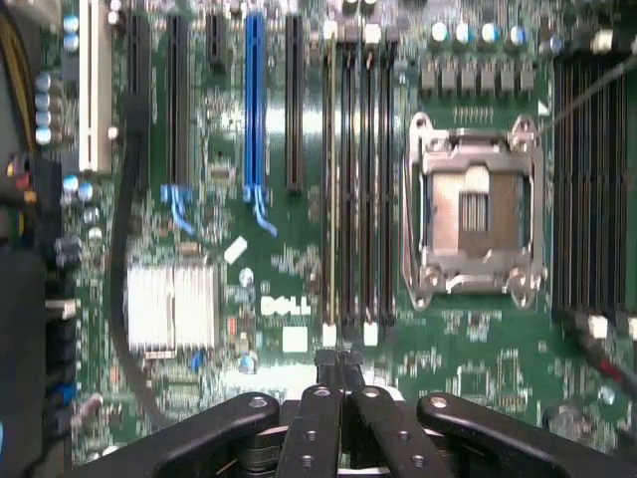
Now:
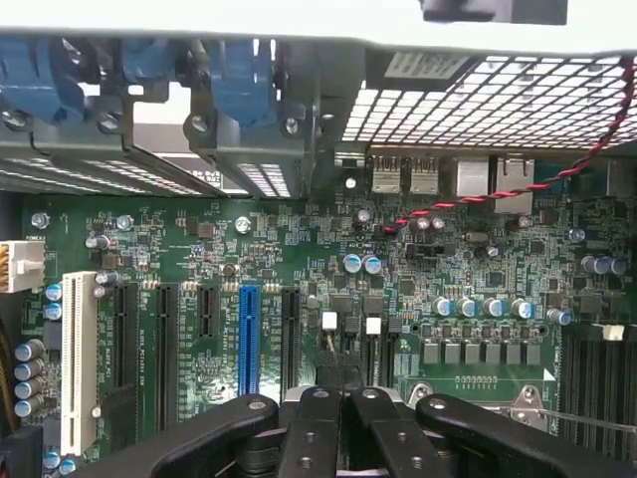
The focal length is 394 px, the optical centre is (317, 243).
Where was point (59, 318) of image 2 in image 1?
[76, 48]
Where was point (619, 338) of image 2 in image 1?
[608, 46]
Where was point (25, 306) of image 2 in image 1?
[43, 47]
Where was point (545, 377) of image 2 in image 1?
[540, 109]
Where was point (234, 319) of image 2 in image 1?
[241, 55]
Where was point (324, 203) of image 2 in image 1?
out of view
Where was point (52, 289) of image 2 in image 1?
[69, 19]
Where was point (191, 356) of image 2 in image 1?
[201, 90]
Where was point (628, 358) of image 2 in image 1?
[619, 86]
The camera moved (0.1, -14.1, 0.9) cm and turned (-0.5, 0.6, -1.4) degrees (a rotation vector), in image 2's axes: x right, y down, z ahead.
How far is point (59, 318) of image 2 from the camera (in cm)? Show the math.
In image 1: (76, 48)
Lens distortion: small
With the camera's turn undone = (76, 48) rotated by (0.5, -0.6, 1.4) degrees = (74, 36)
Parallax in y = 36 - 318 = -282 px
Pixels from centre = 36 - 243 = -207 px
Depth = (focal length · move down - pixels from centre · move ahead) / parallax = (394 · (-14.1) - (-207) · 0.9) / (-282) = (-5555.4 - (-186.3)) / (-282) = -5369.1 / (-282) = 19.0 cm
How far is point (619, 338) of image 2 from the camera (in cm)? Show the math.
In image 1: (608, 46)
Lens distortion: small
With the camera's turn undone = (608, 46) rotated by (0.5, -0.6, 1.4) degrees = (608, 50)
Parallax in y = 50 - 338 = -288 px
Pixels from centre = 50 - 243 = -193 px
Depth = (focal length · move down - pixels from centre · move ahead) / parallax = (394 · (-14.1) - (-193) · 0.9) / (-288) = (-5555.4 - (-173.7)) / (-288) = -5381.7 / (-288) = 18.7 cm
